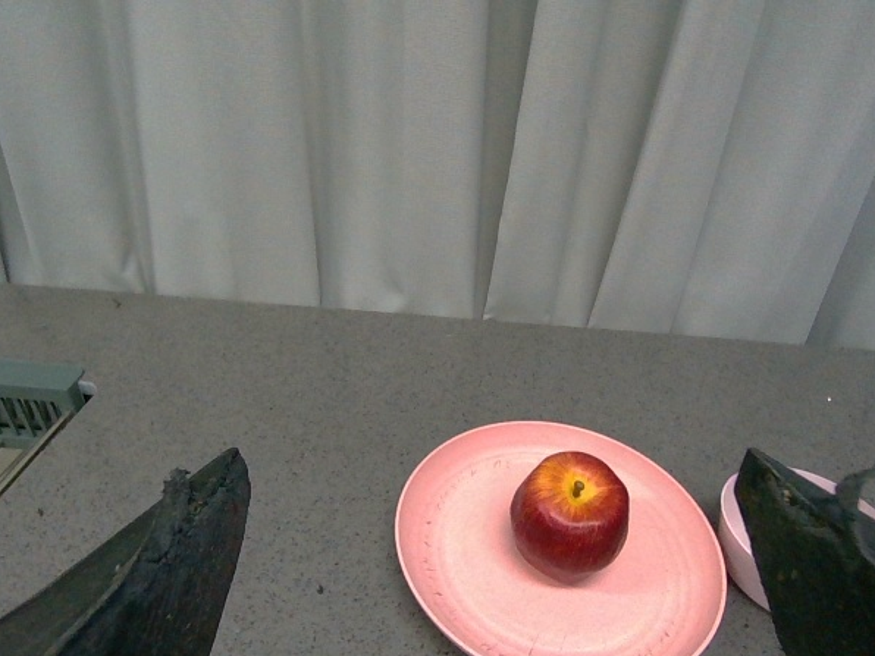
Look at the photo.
Which side edge of the image, right or left, would the apple reach first if pushed sideways along the shortest route out?
Right

Splitting the image down the middle and listing items per half, on which half's list, left or right, does the apple appear?
Right

